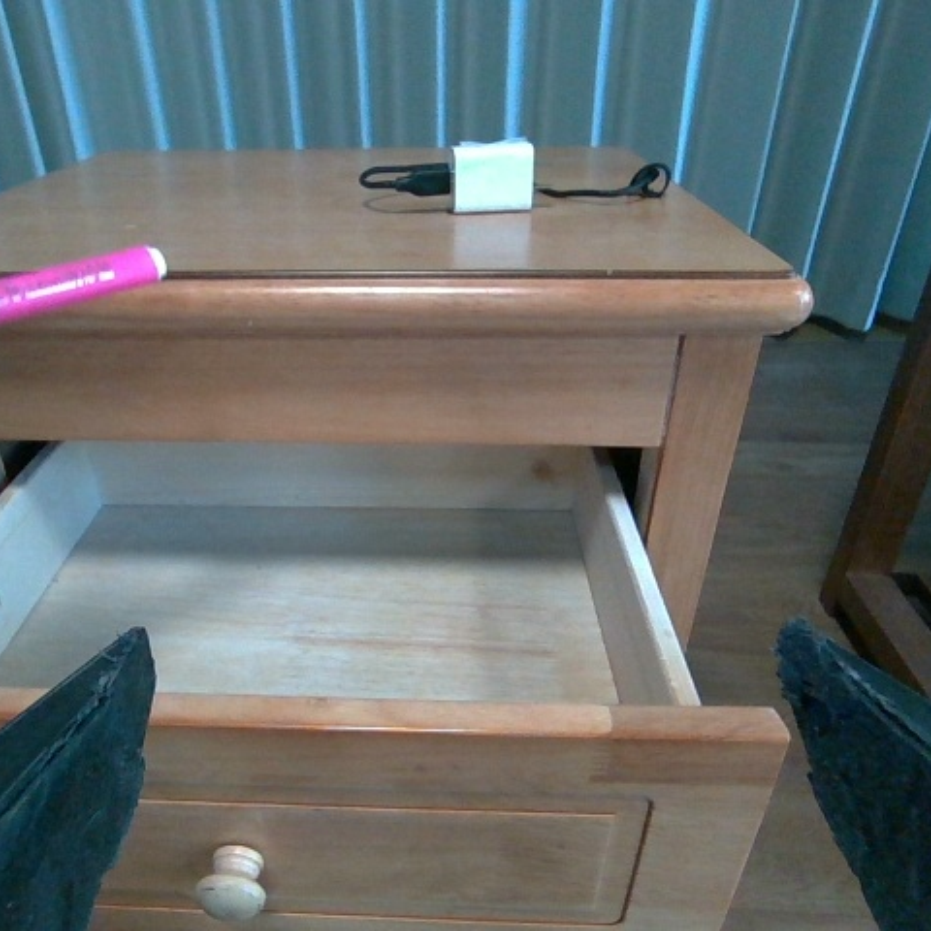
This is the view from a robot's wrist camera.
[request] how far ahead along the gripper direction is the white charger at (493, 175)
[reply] 40.2 cm
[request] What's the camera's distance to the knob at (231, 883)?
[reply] 27.0 cm
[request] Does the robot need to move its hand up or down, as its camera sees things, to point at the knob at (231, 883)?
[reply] down
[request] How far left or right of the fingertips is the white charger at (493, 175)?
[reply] right: 4.9 cm
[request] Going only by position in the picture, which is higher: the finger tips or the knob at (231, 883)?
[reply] the finger tips
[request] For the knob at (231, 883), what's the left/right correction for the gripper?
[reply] left: 6.5 cm
